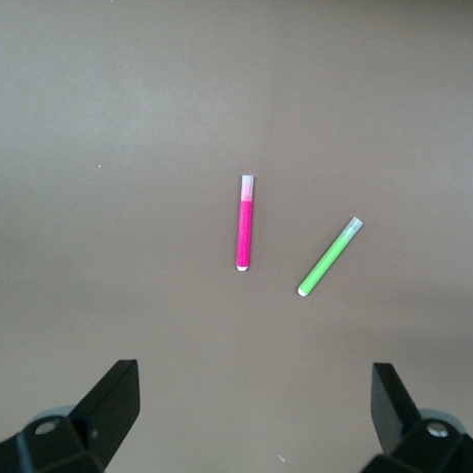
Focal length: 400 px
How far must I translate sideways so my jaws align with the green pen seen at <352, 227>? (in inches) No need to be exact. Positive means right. 4
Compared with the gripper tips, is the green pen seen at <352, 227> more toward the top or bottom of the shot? top
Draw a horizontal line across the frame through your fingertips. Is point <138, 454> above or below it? below
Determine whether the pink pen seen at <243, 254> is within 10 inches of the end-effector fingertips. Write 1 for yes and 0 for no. 0
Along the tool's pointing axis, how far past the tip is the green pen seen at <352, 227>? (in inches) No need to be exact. 15
